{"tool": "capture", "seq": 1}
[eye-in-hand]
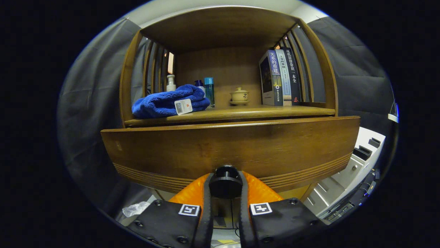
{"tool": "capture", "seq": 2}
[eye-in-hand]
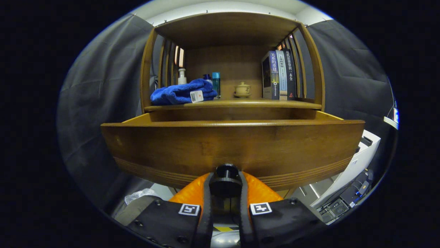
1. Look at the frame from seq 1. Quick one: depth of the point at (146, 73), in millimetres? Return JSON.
{"result_mm": 319}
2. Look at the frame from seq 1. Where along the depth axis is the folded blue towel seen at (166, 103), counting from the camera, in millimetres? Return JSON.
{"result_mm": 227}
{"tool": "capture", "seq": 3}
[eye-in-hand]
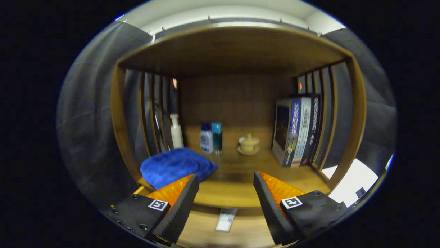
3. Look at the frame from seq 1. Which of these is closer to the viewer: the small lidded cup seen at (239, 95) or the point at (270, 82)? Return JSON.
{"result": "point at (270, 82)"}
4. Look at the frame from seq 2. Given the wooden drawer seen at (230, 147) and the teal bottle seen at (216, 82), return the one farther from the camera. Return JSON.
{"result": "teal bottle"}
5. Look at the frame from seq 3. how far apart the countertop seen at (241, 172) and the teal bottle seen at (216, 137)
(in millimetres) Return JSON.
{"result_mm": 179}
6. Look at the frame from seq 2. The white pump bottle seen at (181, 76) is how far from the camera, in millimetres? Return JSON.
{"result_mm": 519}
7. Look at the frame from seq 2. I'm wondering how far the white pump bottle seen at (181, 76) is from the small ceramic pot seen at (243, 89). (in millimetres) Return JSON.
{"result_mm": 307}
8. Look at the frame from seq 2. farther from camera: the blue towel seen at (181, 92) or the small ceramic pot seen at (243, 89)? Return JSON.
{"result": "small ceramic pot"}
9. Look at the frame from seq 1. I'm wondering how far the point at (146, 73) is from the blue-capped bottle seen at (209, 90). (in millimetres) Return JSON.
{"result_mm": 269}
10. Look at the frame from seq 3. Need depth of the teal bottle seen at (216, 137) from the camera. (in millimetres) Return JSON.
{"result_mm": 441}
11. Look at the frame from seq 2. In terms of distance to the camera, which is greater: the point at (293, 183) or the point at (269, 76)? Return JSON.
{"result": "point at (269, 76)"}
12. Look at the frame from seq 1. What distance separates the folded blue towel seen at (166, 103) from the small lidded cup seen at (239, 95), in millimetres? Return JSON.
{"result_mm": 315}
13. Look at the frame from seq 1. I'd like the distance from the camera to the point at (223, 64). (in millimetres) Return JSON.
{"result_mm": 532}
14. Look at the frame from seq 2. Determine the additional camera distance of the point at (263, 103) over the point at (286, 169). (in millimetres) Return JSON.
{"result_mm": 130}
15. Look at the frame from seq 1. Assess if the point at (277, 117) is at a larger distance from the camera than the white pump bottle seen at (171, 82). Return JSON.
{"result": false}
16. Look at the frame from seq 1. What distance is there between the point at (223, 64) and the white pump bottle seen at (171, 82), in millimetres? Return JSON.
{"result_mm": 280}
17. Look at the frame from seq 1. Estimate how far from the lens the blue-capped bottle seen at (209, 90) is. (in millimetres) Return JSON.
{"result_mm": 468}
